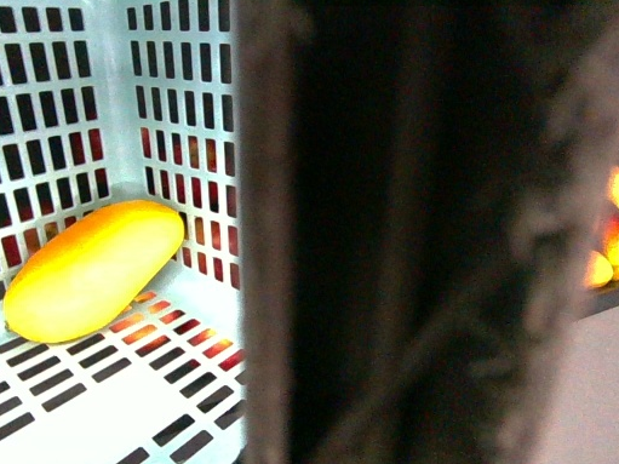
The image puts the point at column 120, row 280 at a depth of 27.9 cm.
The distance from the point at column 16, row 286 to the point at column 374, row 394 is 23.5 cm.
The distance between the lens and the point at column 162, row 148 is 30.0 cm.
